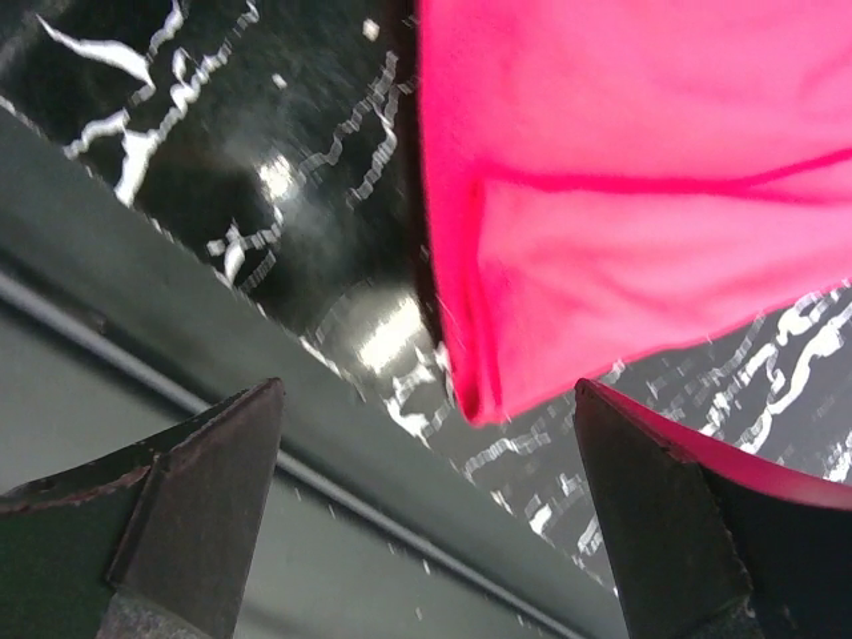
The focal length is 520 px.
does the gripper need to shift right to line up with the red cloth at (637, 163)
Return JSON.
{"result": true}

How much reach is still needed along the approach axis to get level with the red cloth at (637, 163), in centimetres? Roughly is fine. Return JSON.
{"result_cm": 9}

